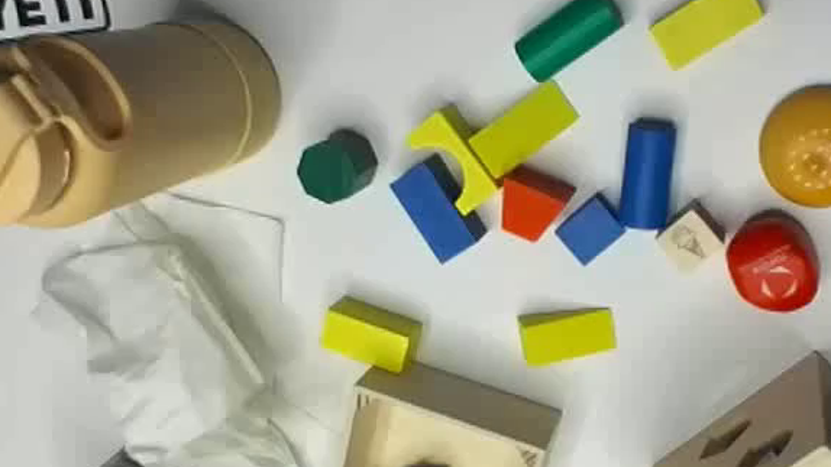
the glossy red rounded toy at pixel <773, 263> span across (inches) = 2.0
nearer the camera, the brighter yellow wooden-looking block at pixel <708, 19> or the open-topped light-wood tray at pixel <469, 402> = brighter yellow wooden-looking block
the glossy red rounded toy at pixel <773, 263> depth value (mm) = 625
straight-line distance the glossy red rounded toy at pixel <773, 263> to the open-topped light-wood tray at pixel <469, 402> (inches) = 8.6
